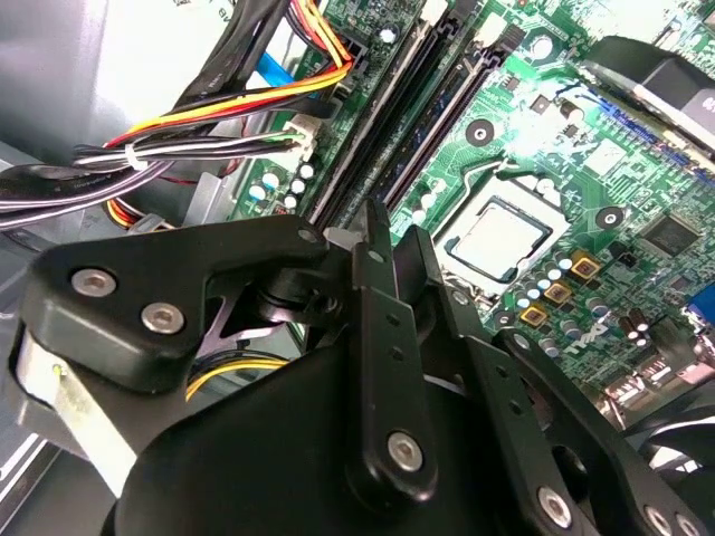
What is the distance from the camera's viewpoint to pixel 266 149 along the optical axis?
166mm

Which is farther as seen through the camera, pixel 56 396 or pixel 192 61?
pixel 192 61

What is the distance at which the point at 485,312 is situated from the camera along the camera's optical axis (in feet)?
0.786

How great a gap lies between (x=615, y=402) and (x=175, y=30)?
308mm

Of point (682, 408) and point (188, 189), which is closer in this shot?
point (682, 408)

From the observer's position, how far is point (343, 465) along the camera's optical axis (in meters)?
0.066

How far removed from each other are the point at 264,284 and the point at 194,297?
3.0 cm

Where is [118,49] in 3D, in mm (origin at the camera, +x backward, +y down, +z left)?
(-206, -101, 111)

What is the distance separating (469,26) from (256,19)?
83 mm

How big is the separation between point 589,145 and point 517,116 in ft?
0.112

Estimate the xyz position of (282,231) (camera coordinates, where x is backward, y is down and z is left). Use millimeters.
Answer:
(-113, -8, 19)

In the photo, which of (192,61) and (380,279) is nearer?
(380,279)

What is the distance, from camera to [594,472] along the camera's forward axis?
0.299 ft

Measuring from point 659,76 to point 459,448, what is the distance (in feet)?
0.345

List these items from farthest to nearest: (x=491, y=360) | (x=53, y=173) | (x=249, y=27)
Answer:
(x=53, y=173)
(x=249, y=27)
(x=491, y=360)

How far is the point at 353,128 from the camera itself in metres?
0.190

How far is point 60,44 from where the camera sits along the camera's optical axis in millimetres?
206

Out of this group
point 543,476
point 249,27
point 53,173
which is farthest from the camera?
point 53,173

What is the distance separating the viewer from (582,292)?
0.229 m

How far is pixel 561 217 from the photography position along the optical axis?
202 millimetres

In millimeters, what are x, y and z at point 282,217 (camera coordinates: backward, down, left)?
(-120, -13, 20)

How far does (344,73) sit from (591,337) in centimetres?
19.6

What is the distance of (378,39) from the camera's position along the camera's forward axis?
0.560 feet
